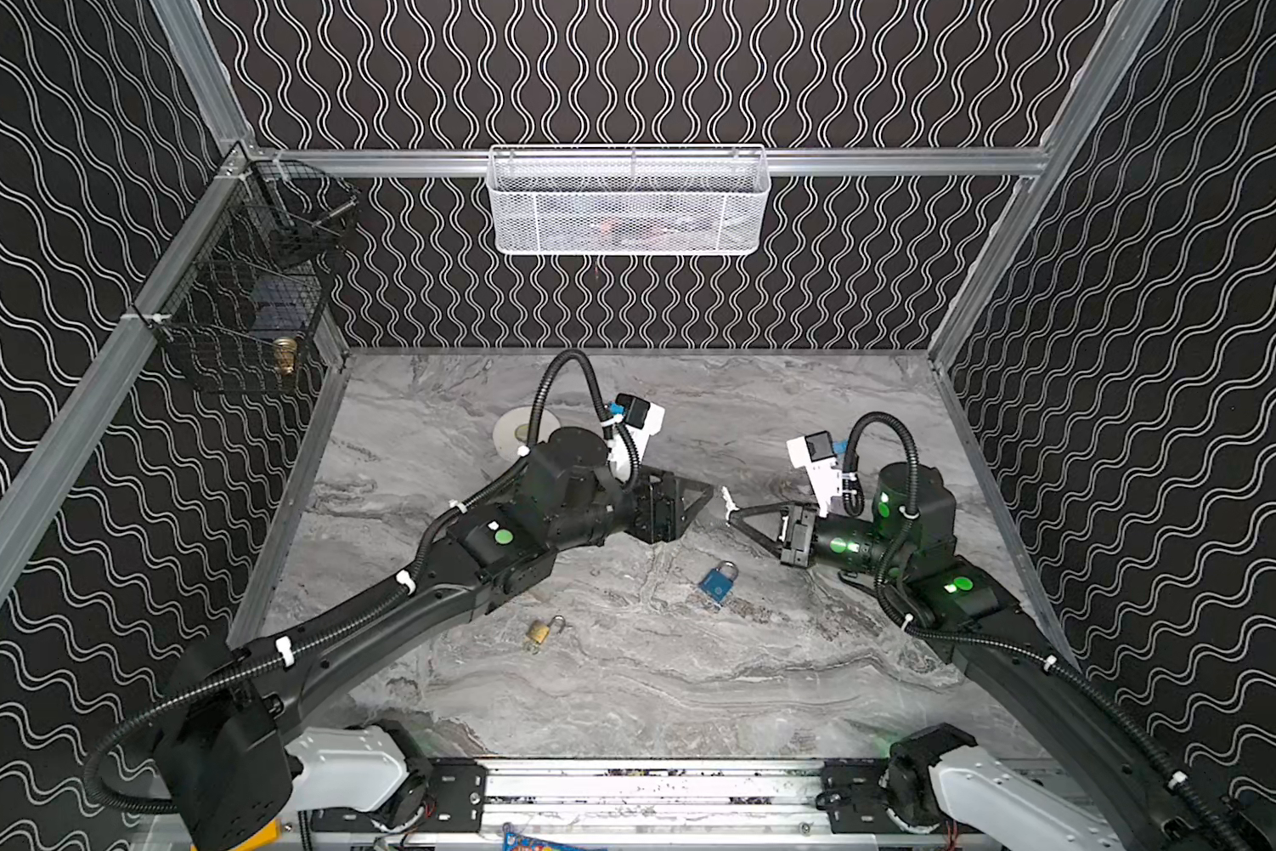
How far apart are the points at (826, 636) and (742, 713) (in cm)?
16.6
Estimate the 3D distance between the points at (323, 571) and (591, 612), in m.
0.405
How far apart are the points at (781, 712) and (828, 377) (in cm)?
62.1
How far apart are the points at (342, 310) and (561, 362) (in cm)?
80.7
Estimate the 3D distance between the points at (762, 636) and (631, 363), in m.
0.551
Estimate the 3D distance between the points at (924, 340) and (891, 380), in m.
0.138
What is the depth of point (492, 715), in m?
0.823
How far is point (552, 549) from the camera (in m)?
0.572
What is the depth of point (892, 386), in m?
1.180
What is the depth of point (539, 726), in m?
0.812
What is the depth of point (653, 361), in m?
1.213
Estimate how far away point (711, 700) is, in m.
0.831
